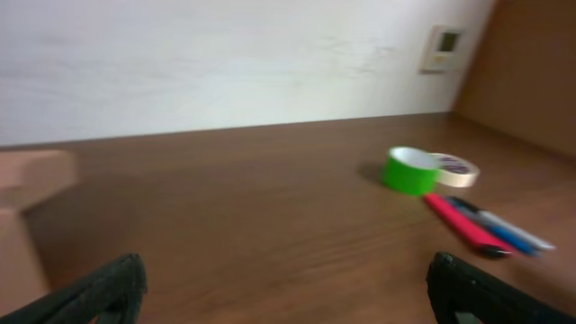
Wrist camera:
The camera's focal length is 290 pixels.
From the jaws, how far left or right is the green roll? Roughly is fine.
Right by 0.20m.
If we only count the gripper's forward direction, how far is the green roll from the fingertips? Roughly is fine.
0.35m.
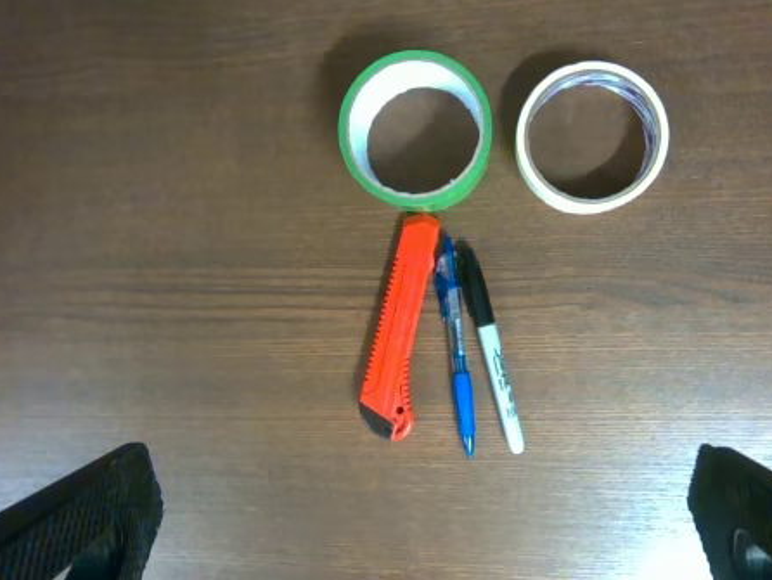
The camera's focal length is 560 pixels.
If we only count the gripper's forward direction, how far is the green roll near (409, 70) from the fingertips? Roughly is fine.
0.29m.
